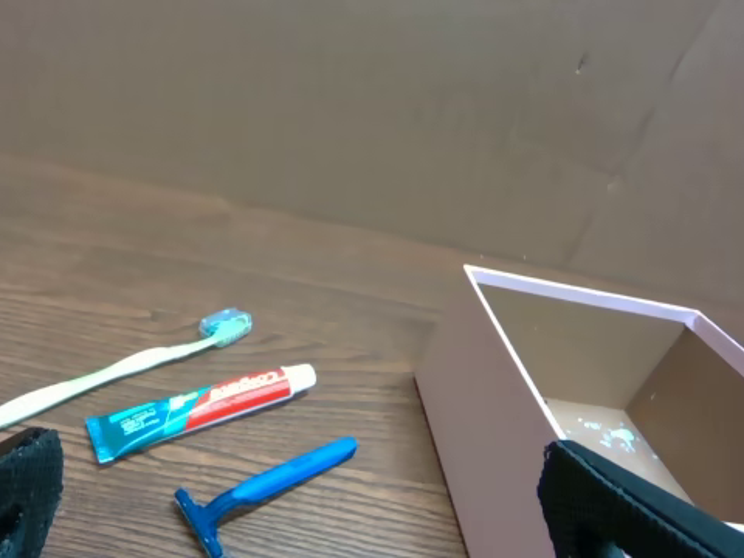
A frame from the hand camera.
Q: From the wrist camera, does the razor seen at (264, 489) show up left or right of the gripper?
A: Confirmed: left.
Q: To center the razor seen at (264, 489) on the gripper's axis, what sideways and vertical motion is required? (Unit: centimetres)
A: Move 1.8 cm to the left and 14.2 cm down.
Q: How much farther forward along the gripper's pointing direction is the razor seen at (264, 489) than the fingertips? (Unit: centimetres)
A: Around 11.8 cm to go.
